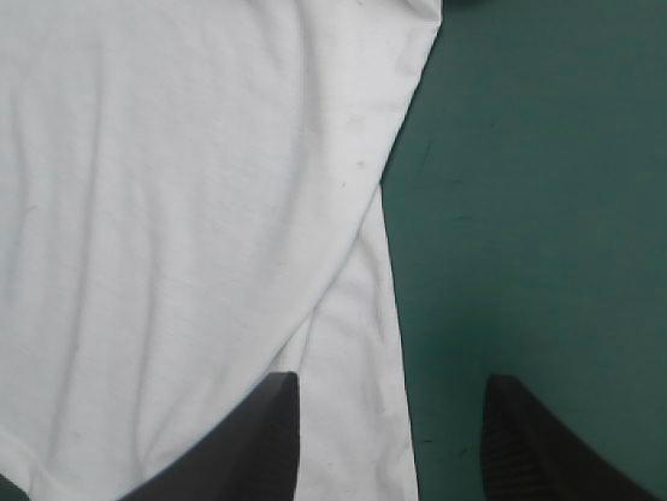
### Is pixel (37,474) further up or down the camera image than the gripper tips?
down

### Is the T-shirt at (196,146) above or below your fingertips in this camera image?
above

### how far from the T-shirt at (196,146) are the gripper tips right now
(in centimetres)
27.4cm

